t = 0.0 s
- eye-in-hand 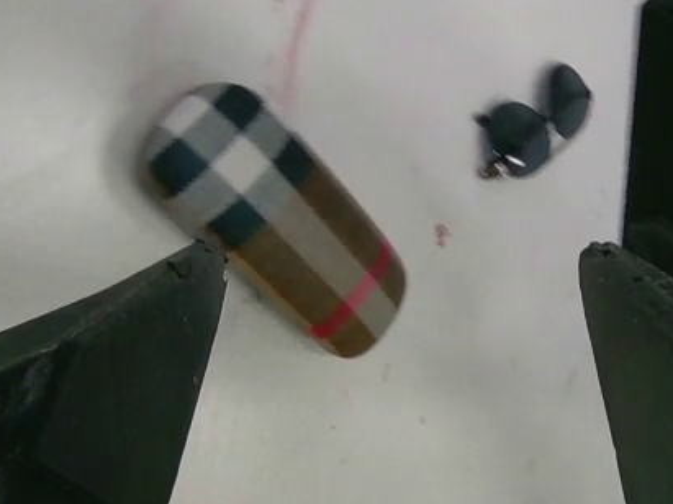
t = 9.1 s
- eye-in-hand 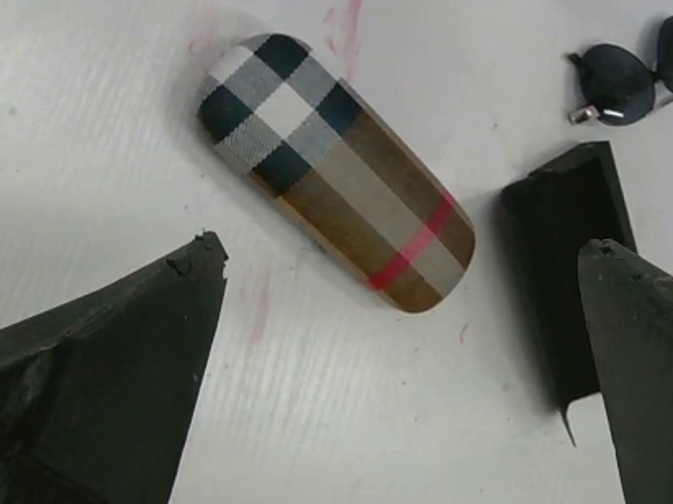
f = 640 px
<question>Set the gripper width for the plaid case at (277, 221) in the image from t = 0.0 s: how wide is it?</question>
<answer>approximately 5.8 cm</answer>
